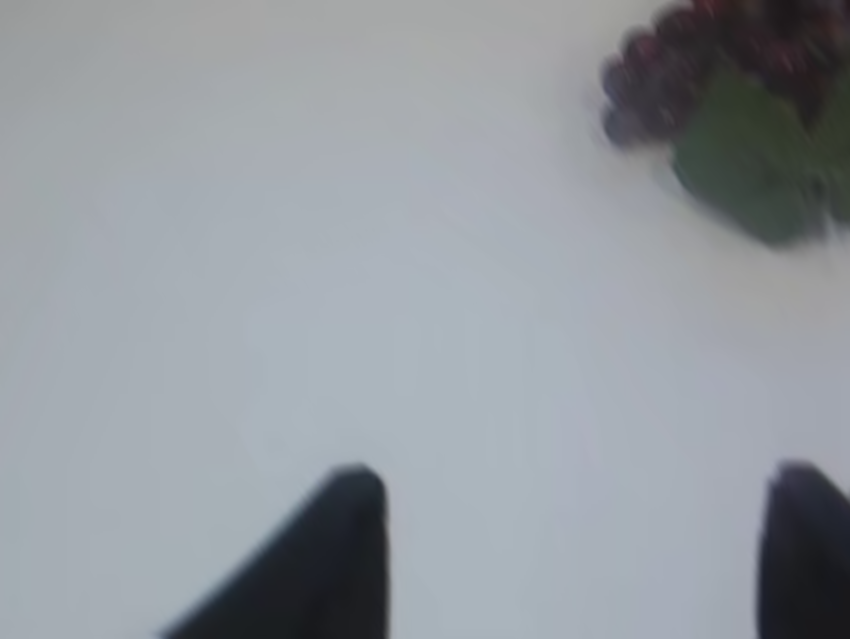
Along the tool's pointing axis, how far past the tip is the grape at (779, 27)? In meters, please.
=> About 0.378 m
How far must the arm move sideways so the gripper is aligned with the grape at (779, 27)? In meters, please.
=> 0.092 m to the right
